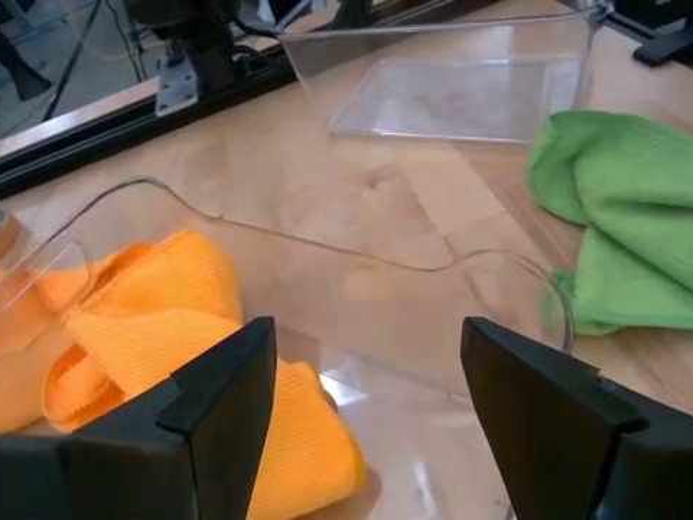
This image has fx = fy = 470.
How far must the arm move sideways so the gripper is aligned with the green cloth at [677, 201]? right: 16.3 cm
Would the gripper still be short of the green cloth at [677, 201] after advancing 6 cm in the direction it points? yes
